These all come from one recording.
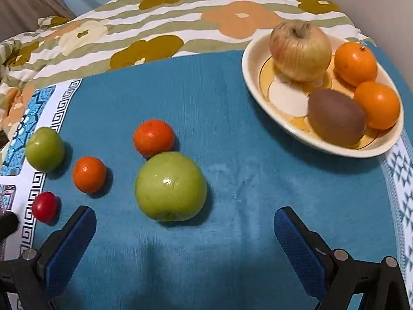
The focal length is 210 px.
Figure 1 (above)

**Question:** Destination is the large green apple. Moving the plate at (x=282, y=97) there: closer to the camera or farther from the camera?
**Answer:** Closer.

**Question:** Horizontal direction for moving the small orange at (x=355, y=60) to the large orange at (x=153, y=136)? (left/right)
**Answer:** Left.

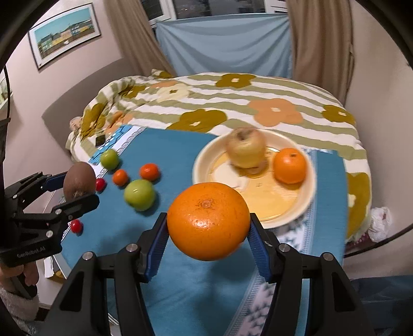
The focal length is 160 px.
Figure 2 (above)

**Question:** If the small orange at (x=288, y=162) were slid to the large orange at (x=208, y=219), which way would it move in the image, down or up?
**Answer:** Down.

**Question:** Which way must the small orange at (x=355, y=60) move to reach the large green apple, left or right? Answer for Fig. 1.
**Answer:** Left.

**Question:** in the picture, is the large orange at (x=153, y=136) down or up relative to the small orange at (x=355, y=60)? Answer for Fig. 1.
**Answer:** Down.

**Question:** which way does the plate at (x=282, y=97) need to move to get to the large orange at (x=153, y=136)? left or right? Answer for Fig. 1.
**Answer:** Left.

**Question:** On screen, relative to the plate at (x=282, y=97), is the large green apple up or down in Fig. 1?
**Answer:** Down.

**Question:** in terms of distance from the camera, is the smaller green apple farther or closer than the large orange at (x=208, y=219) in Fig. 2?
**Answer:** Farther.

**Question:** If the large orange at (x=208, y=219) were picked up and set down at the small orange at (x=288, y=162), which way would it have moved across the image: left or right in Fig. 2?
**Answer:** Right.

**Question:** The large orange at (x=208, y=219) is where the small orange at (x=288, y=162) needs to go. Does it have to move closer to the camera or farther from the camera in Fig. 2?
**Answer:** Closer.

